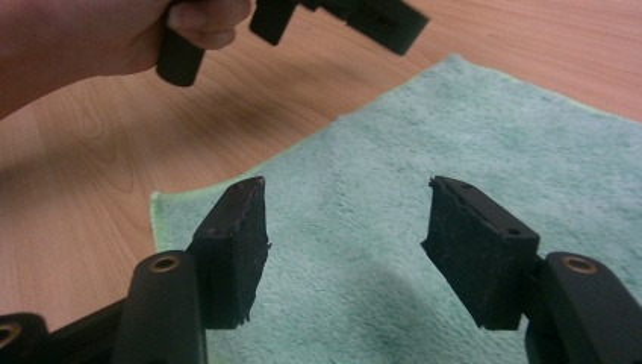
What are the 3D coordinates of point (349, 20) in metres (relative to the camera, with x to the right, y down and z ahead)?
(0.015, -0.081, 0.164)

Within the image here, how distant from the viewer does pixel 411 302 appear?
138mm

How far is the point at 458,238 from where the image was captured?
3.42 inches

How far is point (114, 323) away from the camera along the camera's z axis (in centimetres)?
6.3

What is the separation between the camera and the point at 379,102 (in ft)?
0.75

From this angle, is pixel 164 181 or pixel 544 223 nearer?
pixel 544 223

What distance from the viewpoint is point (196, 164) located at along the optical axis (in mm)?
214

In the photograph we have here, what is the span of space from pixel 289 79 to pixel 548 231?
20.3 cm

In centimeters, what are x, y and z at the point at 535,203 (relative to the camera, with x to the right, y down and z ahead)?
(10.6, 1.0, 16.0)

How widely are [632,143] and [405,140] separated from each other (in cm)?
11.9

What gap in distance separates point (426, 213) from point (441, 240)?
7.2 cm

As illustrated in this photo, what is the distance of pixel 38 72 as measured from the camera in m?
0.17

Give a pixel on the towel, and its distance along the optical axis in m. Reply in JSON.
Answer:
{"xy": [468, 120], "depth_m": 0.206}

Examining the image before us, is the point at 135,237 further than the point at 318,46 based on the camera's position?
No

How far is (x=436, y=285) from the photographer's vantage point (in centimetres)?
14.1

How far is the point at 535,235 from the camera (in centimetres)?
6.9

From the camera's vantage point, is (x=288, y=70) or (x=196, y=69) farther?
(x=288, y=70)

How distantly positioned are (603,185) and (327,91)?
17.4 centimetres
